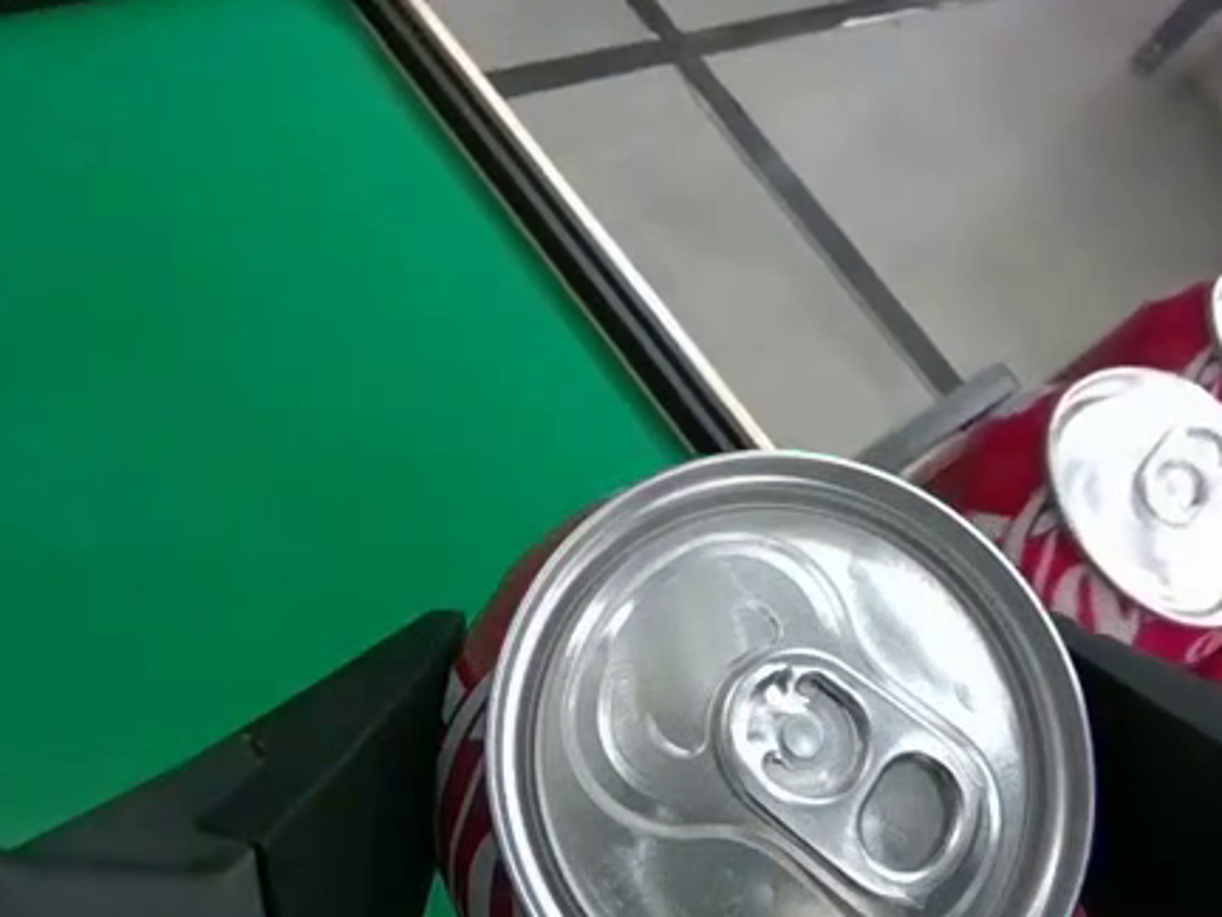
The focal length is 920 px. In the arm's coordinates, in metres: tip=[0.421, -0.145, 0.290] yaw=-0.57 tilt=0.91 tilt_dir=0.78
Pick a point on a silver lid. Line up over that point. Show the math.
Silver lid: at (796, 762)
Where the gripper would land: (764, 659)
Offset right in the picture ≈ -0.008 m, ignoring height (the point only appears right of the landing spot because of the viewpoint)
Offset up in the picture ≈ -0.018 m
Picture right, in the arm's axes = (cos(yaw), sin(yaw)) = (cos(-0.57), sin(-0.57)) = (0.842, -0.540)
Picture up, in the arm's axes = (-sin(yaw), cos(yaw)) = (0.540, 0.842)
Move = offset right * picture right + offset up * picture up = -0.008 * (0.842, -0.540) + (-0.018) * (0.540, 0.842) = (-0.016, -0.011) m
Goal = tip + move = (0.421, -0.145) + (-0.016, -0.011) = (0.405, -0.156) m
Length of the move = sqrt((-0.016)^2 + (-0.011)^2) = 0.019 m
Lined up to begin with (within 0.02 m)? 0.019 < 0.02, so yes
